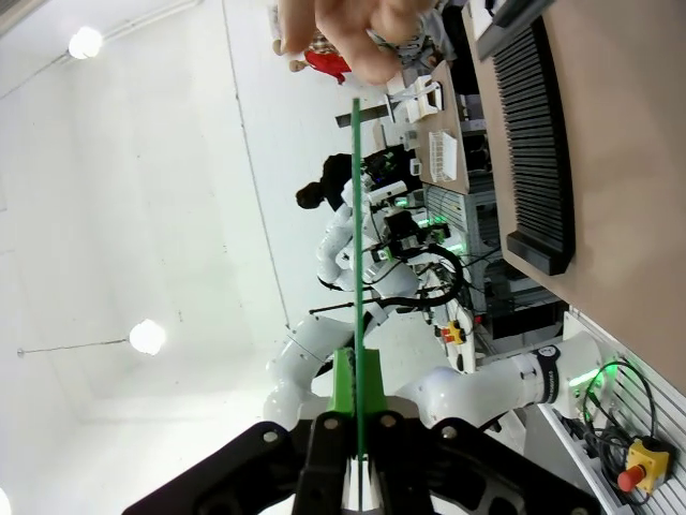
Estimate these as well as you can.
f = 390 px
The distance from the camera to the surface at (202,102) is 452 centimetres.
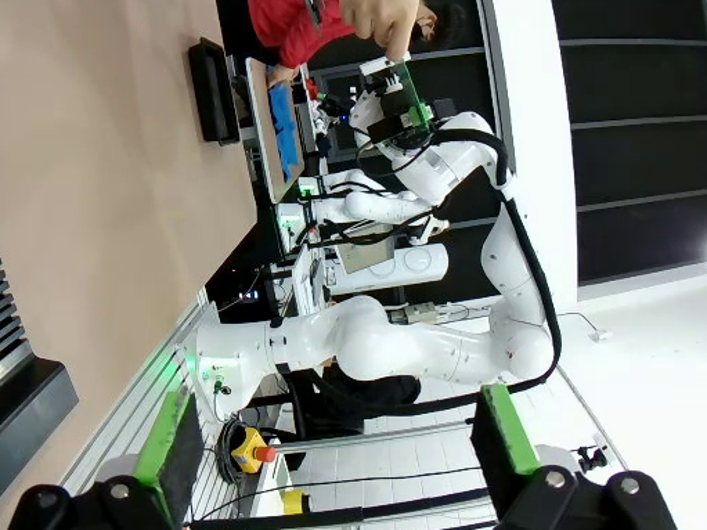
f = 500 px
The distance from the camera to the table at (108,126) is 47 centimetres.
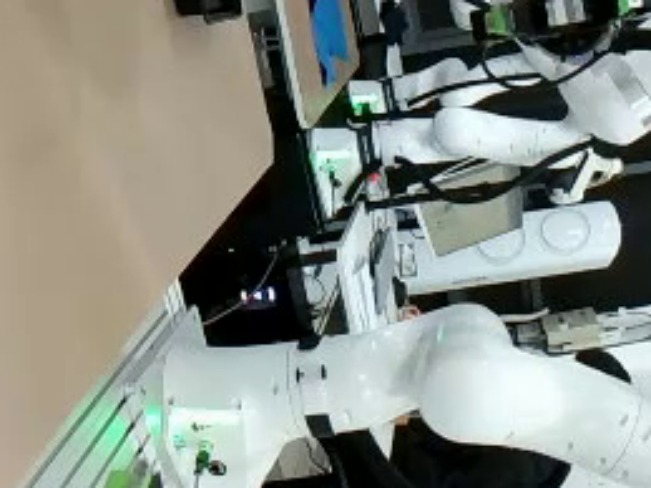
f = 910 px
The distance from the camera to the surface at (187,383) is 102 centimetres.
